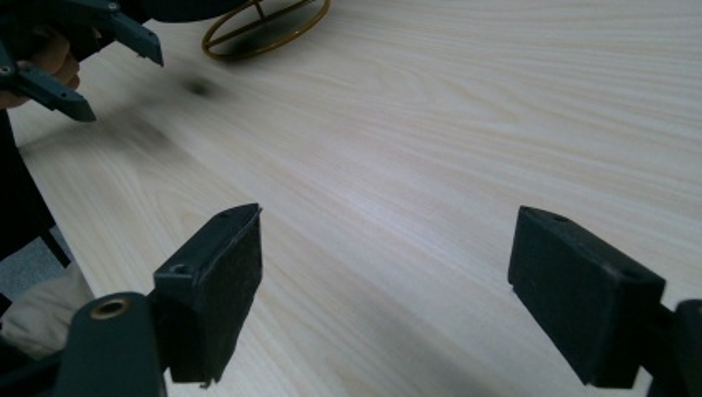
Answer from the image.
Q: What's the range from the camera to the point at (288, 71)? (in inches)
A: 13.0 inches
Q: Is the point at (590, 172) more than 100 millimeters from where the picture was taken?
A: Yes
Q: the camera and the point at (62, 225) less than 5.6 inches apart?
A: No
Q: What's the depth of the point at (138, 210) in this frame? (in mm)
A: 263 millimeters
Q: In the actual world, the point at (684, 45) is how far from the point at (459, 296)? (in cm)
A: 21.1 centimeters
